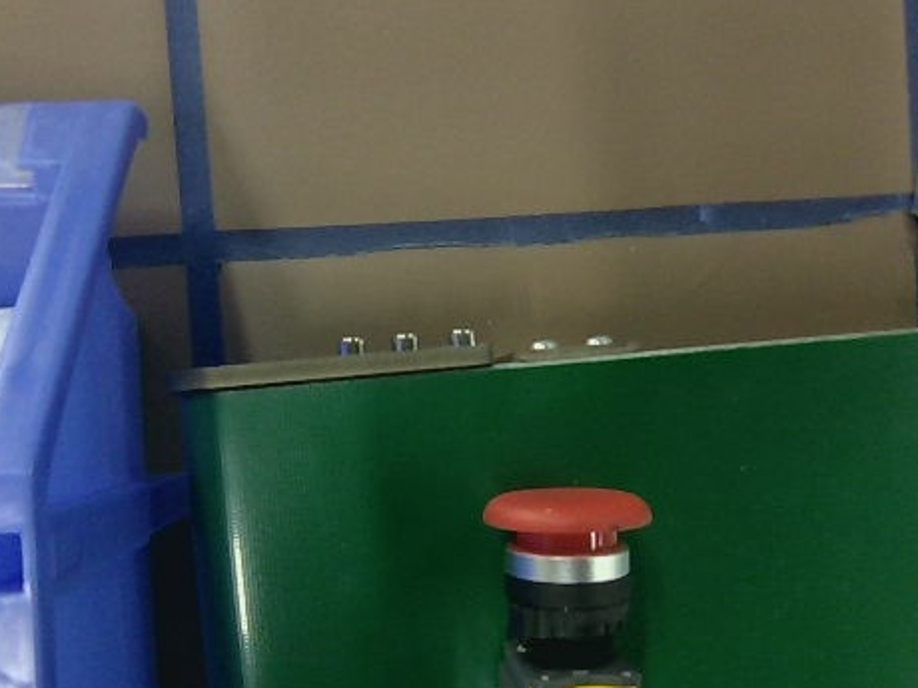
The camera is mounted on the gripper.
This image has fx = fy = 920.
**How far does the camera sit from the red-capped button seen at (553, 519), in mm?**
Seen from the camera, the red-capped button seen at (553, 519) lies at a depth of 215 millimetres.

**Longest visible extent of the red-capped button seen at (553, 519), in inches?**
A ruler laid along the red-capped button seen at (553, 519) would read about 1.6 inches.

